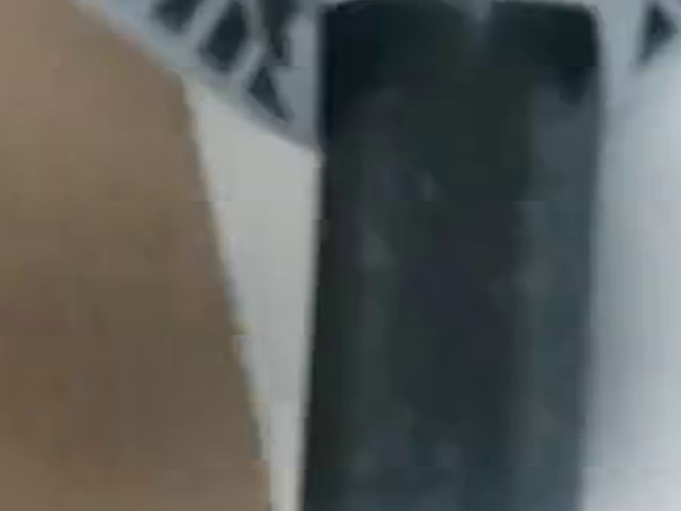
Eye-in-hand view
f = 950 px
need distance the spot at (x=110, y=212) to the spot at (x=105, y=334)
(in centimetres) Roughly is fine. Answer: It comes to 2 cm.
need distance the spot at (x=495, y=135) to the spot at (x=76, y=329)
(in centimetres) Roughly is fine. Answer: It comes to 7 cm.
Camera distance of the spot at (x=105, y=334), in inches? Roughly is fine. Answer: Maybe 6 in.
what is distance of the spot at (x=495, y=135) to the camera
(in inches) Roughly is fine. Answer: Looks like 4 in.
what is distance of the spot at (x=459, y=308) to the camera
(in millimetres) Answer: The camera is 107 mm from the spot at (x=459, y=308).
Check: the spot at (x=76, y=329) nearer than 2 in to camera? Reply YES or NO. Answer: NO
